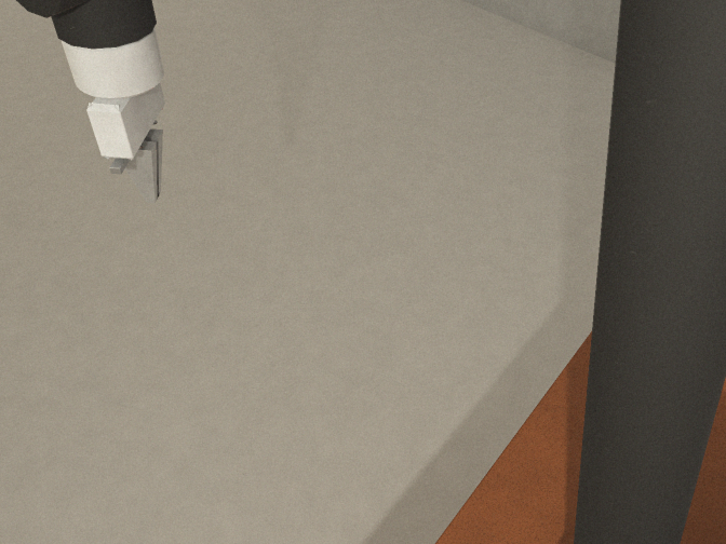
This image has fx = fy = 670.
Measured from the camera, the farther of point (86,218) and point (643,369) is point (86,218).
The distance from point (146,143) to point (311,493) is 1.166 m.
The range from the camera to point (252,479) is 1.588 m.
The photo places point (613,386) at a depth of 0.343 m.
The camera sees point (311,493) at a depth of 1.550 m.
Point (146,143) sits 0.561 m from the camera.
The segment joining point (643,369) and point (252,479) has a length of 1.397 m.
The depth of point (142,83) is 0.503 m.
